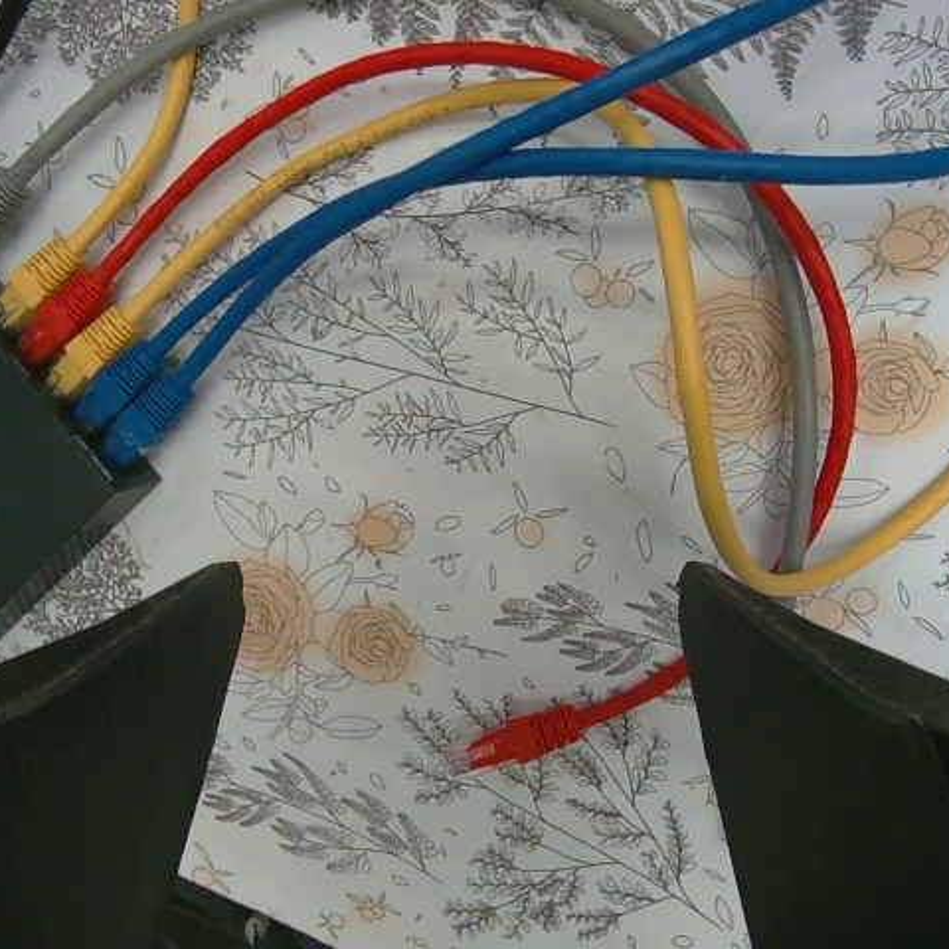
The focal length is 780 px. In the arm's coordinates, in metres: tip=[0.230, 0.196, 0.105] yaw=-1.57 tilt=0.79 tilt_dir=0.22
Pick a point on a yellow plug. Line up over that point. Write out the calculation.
Yellow plug: pixel (54, 261)
Spot straight below the gripper: (525, 513)
Gap right in the picture ≈ -0.147 m
Gap up in the picture ≈ 0.078 m
Picture right, in the arm's axes = (cos(yaw), sin(yaw)) = (cos(-1.57), sin(-1.57)) = (0.001, -1.000)
Picture up, in the arm's axes = (-sin(yaw), cos(yaw)) = (1.000, 0.001)
Move = gap right × picture right + gap up × picture up = -0.147 × (0.001, -1.000) + 0.078 × (1.000, 0.001) = (0.078, 0.147) m
Goal = tip + move = (0.230, 0.196) + (0.078, 0.147) = (0.308, 0.343) m
Length of the move = √(0.078² + 0.147²) = 0.166 m
Lined up before moving (within 0.02 m)? 0.166 ≥ 0.02, so no
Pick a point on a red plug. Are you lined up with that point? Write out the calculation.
Red plug: pixel (80, 301)
Spot straight below the gripper: (525, 513)
Gap right in the picture ≈ -0.140 m
Gap up in the picture ≈ 0.066 m
Picture right, in the arm's axes = (cos(yaw), sin(yaw)) = (cos(-1.57), sin(-1.57)) = (0.001, -1.000)
Picture up, in the arm's axes = (-sin(yaw), cos(yaw)) = (1.000, 0.001)
Move = gap right × picture right + gap up × picture up = -0.140 × (0.001, -1.000) + 0.066 × (1.000, 0.001) = (0.066, 0.140) m
Goal = tip + move = (0.230, 0.196) + (0.066, 0.140) = (0.296, 0.336) m
Length of the move = √(0.066² + 0.140²) = 0.155 m
Lined up (within 0.02 m)? 0.155 ≥ 0.02, so no
